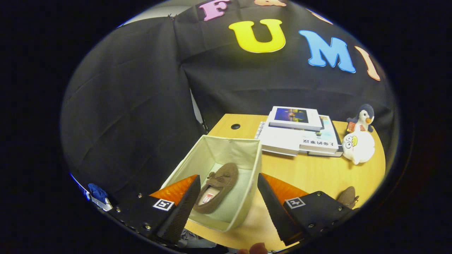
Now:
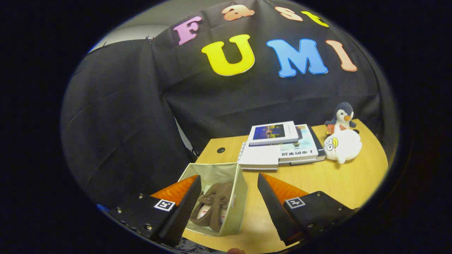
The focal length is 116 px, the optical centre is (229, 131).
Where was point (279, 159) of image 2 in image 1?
[300, 145]
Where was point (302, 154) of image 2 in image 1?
[323, 145]
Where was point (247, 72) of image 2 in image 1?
[275, 52]
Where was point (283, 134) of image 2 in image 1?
[306, 120]
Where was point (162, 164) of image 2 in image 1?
[169, 137]
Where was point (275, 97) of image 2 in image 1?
[302, 82]
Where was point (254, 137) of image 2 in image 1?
[275, 118]
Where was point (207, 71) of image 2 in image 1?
[232, 45]
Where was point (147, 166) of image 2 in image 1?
[152, 137]
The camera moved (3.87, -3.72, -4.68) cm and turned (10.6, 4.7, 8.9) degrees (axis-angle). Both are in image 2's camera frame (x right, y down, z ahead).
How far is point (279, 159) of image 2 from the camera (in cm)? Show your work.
Match in image 1: (300, 145)
Lens distortion: too large to triangulate
Depth ≈ 42.1 cm
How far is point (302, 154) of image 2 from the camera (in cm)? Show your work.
Match in image 1: (323, 145)
Lens distortion: too large to triangulate
Depth ≈ 37.9 cm
